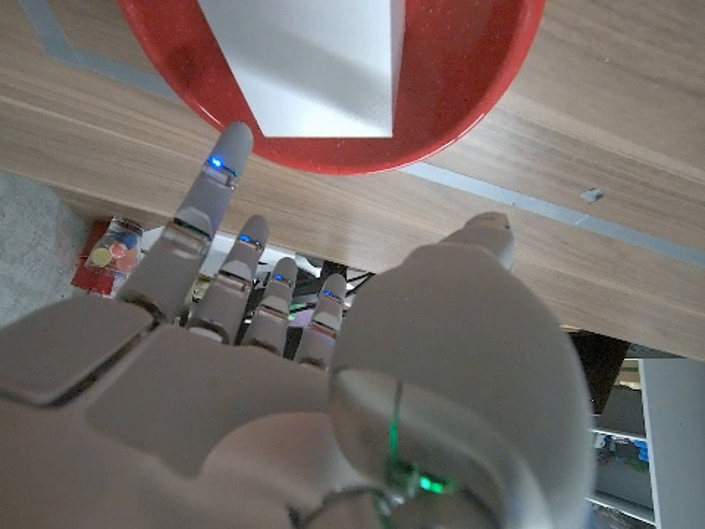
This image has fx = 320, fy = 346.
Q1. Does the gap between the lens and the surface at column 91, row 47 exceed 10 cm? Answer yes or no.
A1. Yes.

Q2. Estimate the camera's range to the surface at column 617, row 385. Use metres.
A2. I'd say 1.82 m.

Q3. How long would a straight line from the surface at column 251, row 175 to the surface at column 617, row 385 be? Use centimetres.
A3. Approximately 219 cm.

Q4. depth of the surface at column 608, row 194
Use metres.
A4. Around 0.29 m.

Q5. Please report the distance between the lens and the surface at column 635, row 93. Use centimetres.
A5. 20 cm or so.

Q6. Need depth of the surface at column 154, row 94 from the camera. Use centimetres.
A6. The depth is 24 cm.

